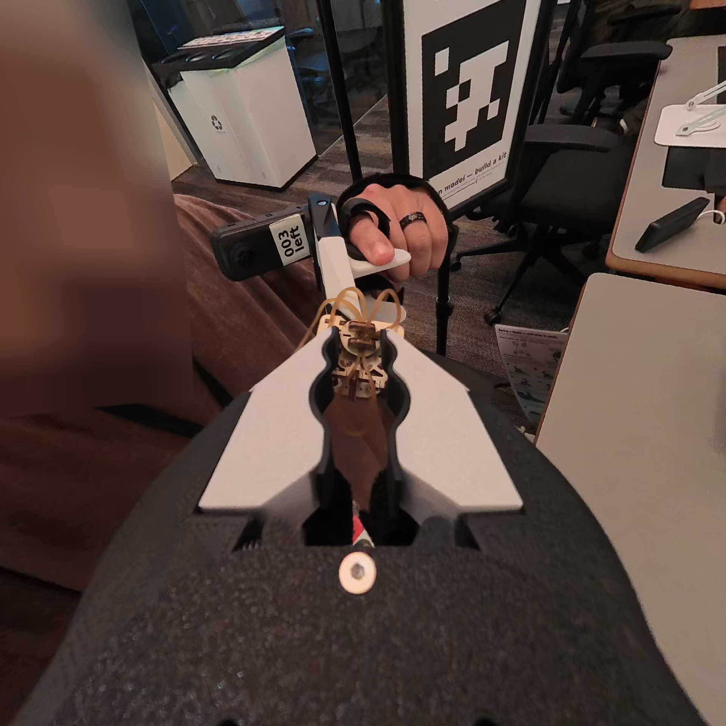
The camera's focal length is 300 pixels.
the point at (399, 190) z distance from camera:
9.4 inches.
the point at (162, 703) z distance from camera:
1.5 inches.
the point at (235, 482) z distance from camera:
2.7 inches.
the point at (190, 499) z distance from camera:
2.5 inches.
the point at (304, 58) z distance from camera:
102.3 inches.
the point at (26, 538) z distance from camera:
9.0 inches.
